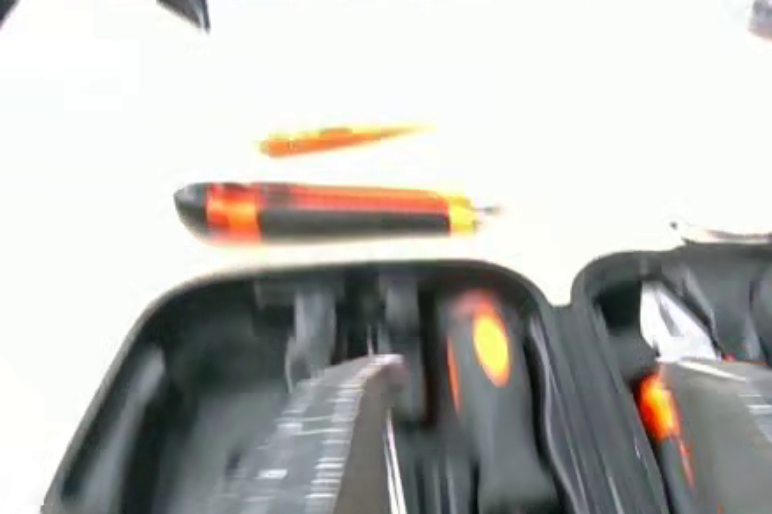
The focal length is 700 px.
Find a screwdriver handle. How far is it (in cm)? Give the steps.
Position in the image: (490, 392)
Edge pixels: (459, 416), (531, 400)
Apparent size = sqrt((531 - 459)^2 + (416 - 400)^2) = 74 px
Physical size: about 2.3 cm
Depth = focal length * physical size / apparent size = 700 * 2.3 / 74 = 21.8 cm
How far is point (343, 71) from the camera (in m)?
0.48
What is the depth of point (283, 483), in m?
0.07
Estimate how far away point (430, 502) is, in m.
0.20
